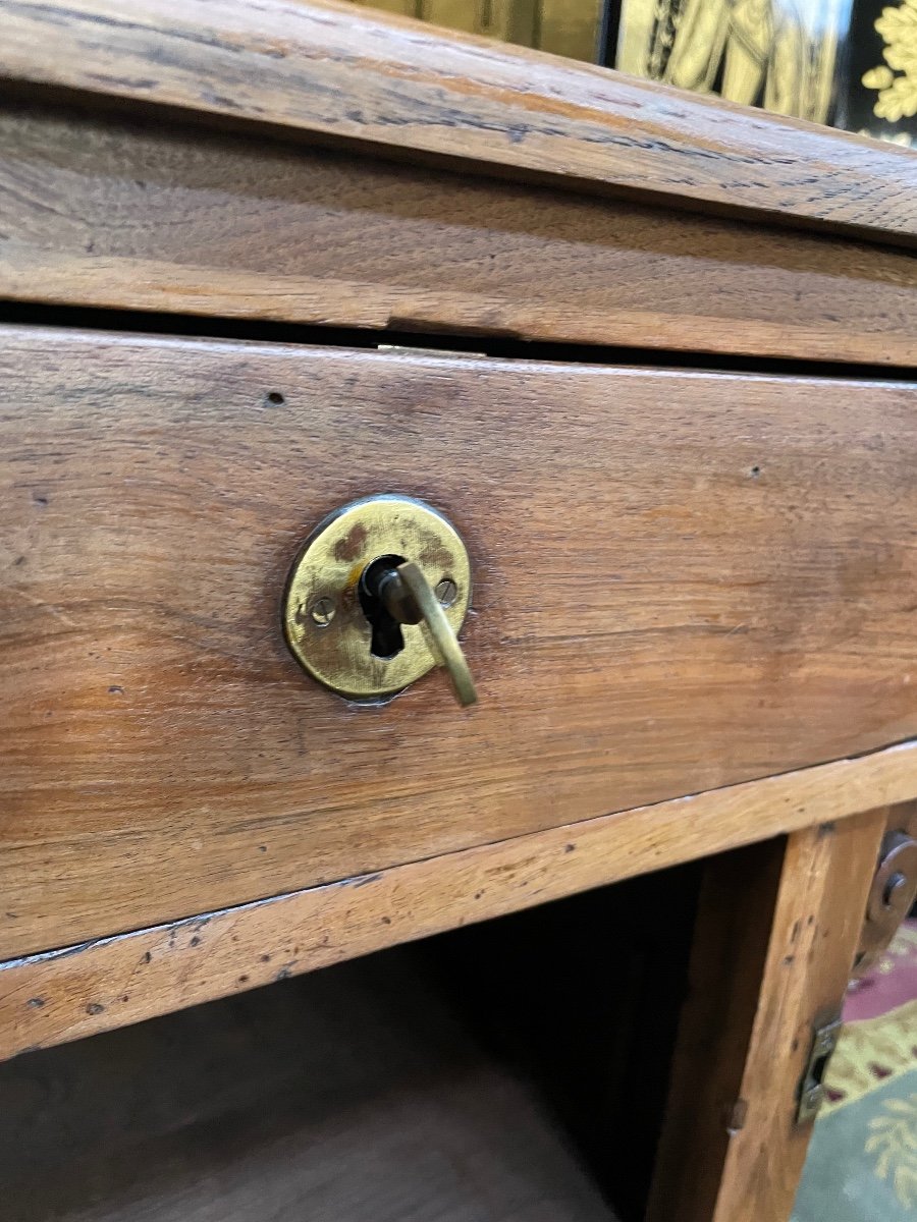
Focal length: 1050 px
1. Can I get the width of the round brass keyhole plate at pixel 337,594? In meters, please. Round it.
0.04
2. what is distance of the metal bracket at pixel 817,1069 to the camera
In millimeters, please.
321
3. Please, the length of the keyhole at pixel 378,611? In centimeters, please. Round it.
2
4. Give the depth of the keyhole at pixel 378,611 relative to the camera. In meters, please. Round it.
0.20
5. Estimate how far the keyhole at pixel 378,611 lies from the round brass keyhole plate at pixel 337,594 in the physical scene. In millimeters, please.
8
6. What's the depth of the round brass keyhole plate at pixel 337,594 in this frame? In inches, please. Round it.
8
